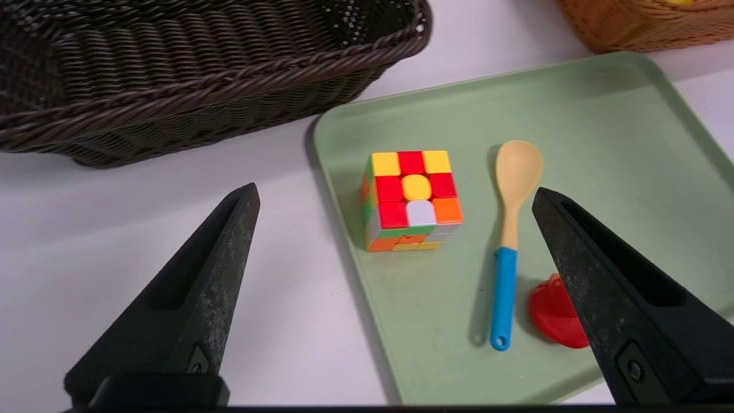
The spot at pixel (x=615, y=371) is 7 in above the table.
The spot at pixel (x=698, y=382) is 8 in above the table.
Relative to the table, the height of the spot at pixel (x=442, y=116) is 0 in.
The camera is 11 in above the table.
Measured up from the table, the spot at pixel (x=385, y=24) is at 3 in.
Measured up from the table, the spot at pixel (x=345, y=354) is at 0 in.
